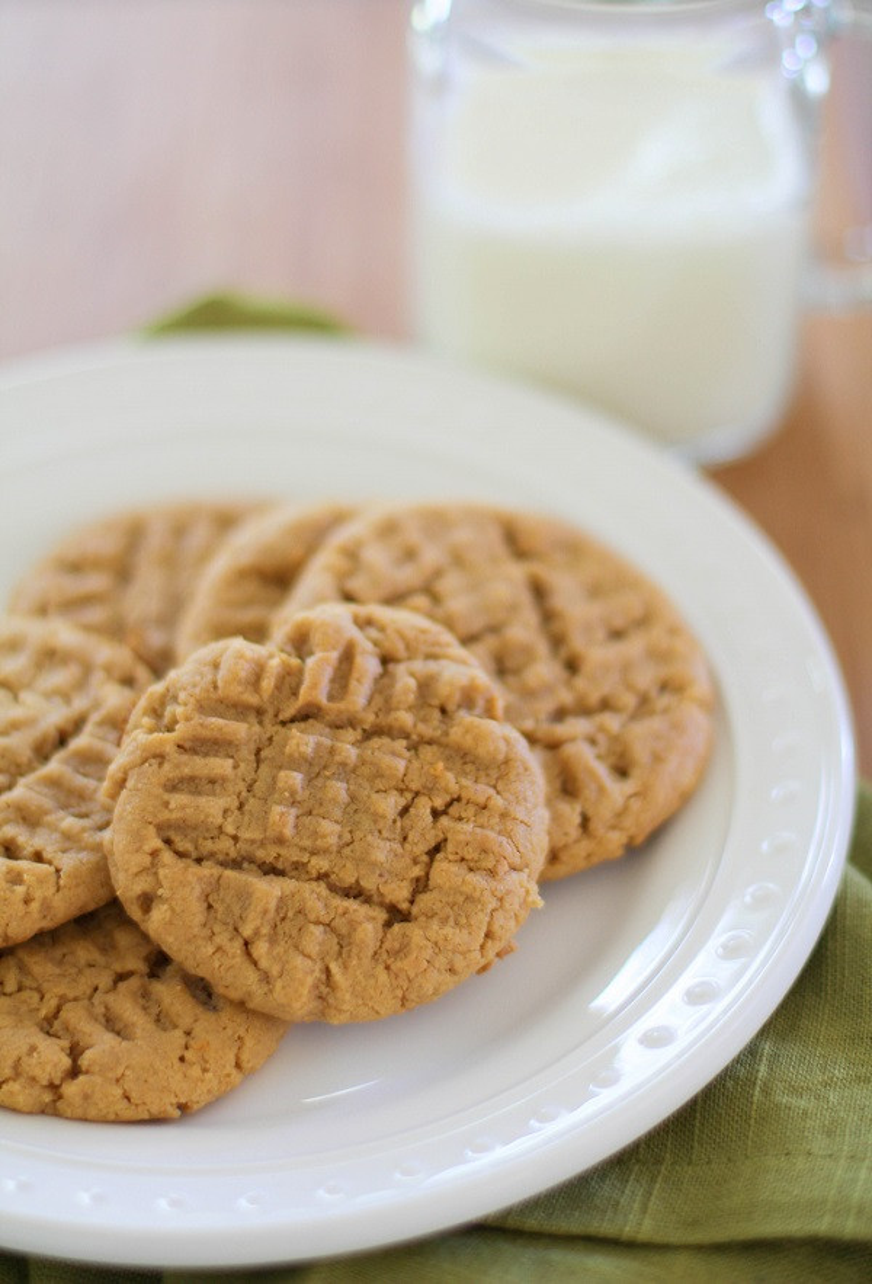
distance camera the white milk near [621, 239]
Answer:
0.438m
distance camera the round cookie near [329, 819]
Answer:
0.345m
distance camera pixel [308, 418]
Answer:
0.444m
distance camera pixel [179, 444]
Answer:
0.439m
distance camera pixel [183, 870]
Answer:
0.341m
